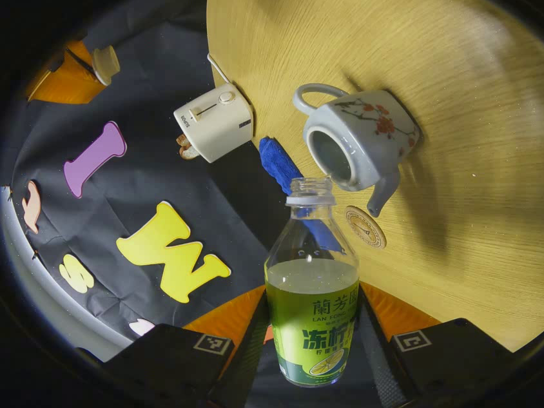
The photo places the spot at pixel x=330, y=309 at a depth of 9 cm.
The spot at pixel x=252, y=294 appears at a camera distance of 12 cm.
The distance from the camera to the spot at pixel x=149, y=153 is 56 cm.
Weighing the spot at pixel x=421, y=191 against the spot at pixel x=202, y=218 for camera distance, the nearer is the spot at pixel x=421, y=191.
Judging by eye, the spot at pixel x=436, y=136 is 9 cm from the camera.
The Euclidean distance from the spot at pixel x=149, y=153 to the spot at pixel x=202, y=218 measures 30 cm.
